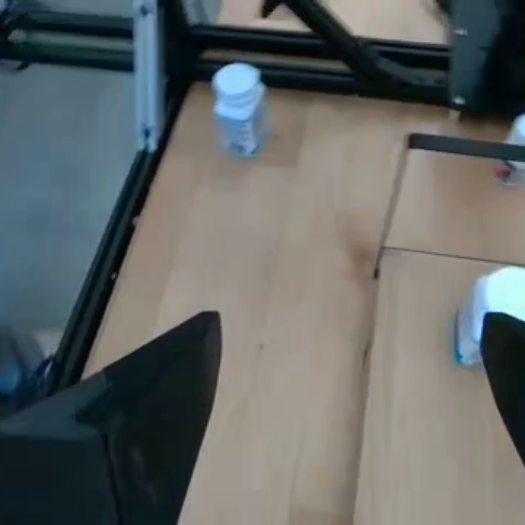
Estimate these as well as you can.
**Quick one: is the white-capped bottle at (238, 85) under 20 millimetres wide? (yes/no)**
no

**What is the maximum extent of the white-capped bottle at (238, 85) (millimetres)? A rough figure will do. Say it as you would aloud.**
ninety-two millimetres

